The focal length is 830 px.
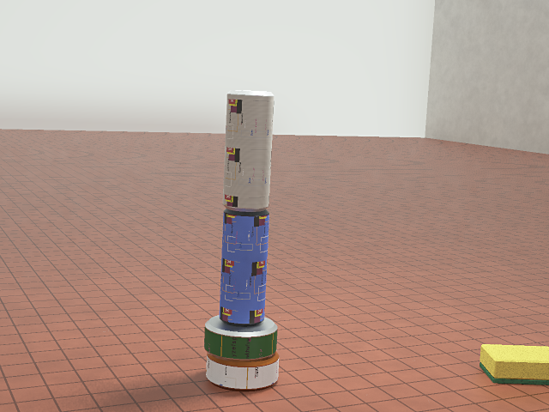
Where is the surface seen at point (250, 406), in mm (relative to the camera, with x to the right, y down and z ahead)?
(-27, 218, 906)

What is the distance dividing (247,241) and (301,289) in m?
0.512

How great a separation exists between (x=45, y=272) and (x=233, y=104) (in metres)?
0.691

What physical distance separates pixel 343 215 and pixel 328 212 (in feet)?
0.168

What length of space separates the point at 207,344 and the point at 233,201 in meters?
0.170

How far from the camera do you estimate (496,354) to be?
103.3cm

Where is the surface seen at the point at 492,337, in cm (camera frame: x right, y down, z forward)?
(31.6, 19.0, 120.7)

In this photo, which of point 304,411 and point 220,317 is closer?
point 304,411

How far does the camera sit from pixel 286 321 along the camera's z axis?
1.237m

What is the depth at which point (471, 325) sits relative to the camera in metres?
1.264

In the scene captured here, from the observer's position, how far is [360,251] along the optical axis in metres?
1.790

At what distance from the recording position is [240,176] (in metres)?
0.925

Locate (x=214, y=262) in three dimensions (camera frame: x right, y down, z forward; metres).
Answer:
(-0.117, 0.109, 1.616)

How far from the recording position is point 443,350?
113.5 centimetres

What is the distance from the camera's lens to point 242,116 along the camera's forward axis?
91.6 centimetres

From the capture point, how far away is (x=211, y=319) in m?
0.979

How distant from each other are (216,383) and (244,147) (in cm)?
27.1

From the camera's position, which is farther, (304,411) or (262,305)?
(262,305)

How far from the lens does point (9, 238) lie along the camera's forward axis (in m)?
1.748

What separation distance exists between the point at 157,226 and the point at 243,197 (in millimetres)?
1079
